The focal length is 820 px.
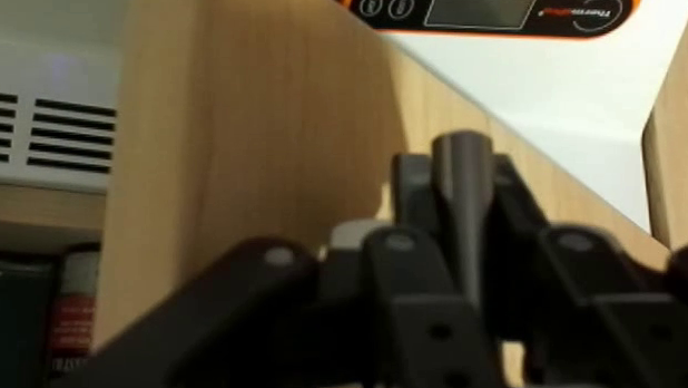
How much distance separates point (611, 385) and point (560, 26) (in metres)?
0.284

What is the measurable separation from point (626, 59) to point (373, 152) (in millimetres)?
265

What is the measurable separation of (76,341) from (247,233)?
0.736 ft

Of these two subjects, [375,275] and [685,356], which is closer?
[685,356]

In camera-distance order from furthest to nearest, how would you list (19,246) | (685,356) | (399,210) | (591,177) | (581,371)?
(591,177)
(19,246)
(399,210)
(581,371)
(685,356)

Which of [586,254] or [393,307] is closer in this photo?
[393,307]

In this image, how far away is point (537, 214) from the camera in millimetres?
145

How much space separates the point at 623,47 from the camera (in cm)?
41.2

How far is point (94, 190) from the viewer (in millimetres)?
349

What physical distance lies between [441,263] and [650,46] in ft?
1.093

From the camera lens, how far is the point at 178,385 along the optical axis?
0.097 metres

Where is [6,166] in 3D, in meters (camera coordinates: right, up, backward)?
(-0.142, 0.011, -0.336)

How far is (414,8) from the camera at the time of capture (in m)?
0.343

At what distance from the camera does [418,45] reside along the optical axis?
1.284ft

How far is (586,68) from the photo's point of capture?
1.386 ft

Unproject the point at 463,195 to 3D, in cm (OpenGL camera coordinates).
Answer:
(2.2, 0.0, -15.0)

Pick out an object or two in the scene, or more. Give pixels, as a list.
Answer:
- door (279,117)

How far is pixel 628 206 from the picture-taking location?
46.6 cm
